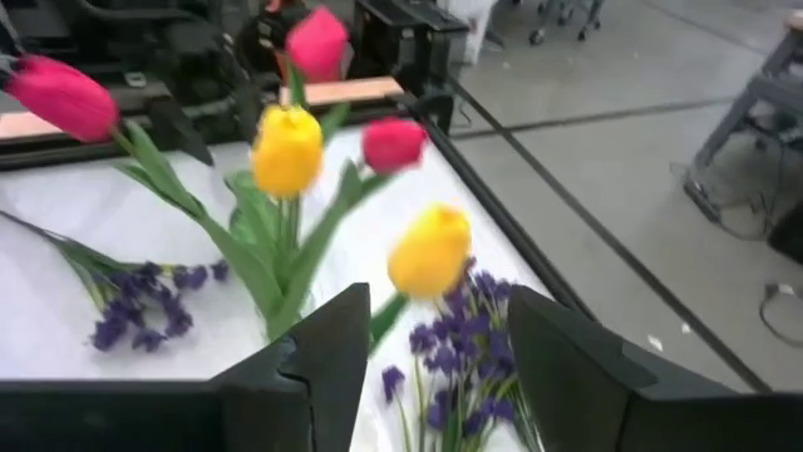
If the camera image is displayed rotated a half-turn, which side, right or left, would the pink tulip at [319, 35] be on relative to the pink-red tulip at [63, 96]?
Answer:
Left
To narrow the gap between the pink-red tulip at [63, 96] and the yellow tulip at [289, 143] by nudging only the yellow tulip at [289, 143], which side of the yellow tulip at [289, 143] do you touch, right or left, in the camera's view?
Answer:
Right
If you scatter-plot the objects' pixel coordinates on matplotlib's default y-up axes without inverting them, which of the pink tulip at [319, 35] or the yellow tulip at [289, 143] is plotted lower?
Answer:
The pink tulip
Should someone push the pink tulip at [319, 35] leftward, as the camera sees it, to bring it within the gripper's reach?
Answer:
No
